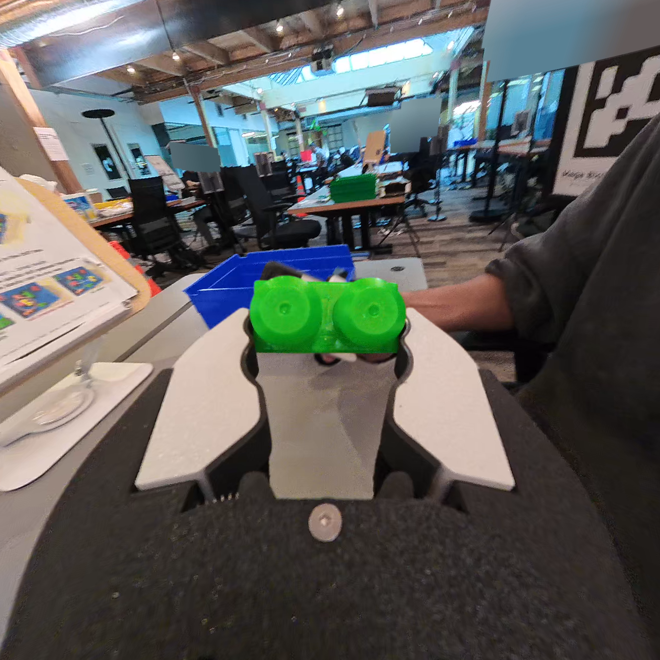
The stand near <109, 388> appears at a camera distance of 45.6 cm.
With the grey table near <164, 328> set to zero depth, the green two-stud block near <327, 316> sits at -50.9 cm.
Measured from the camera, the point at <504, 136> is 468.7 cm away.
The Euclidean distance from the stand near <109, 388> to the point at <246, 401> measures 51.4 cm.
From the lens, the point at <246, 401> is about 7.7 cm away.
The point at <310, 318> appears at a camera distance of 10.1 cm.
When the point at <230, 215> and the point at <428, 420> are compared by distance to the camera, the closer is the point at <428, 420>.
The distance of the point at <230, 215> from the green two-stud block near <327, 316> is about 394.4 cm.
